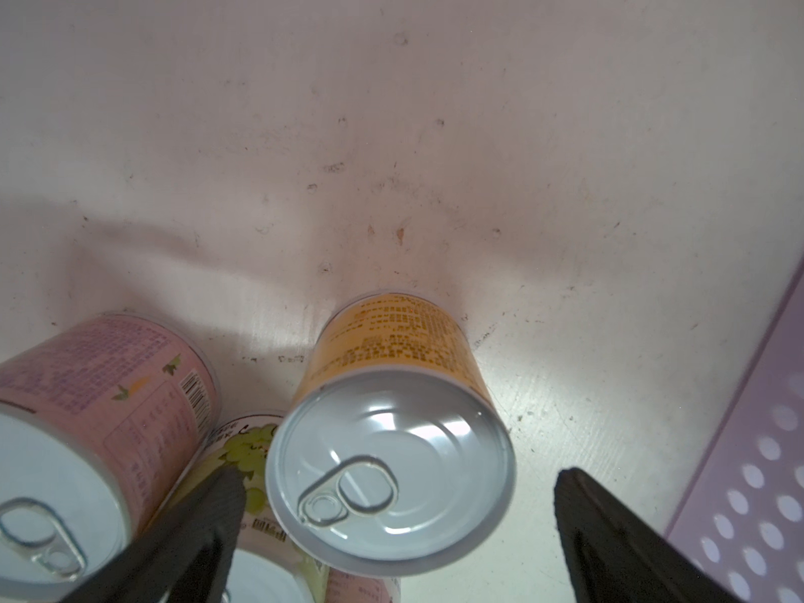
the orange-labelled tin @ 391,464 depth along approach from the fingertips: 0.7 cm
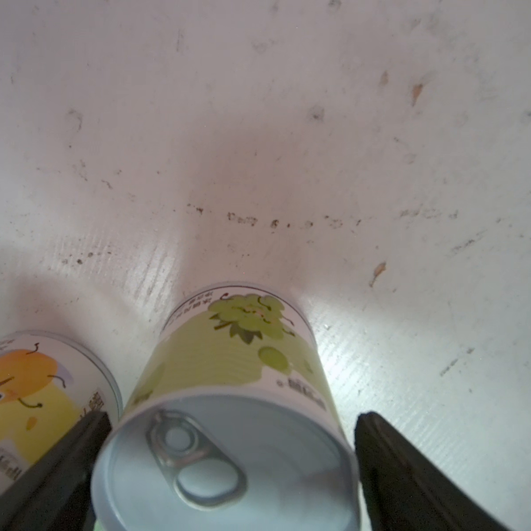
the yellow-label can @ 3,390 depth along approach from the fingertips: 1.4 cm
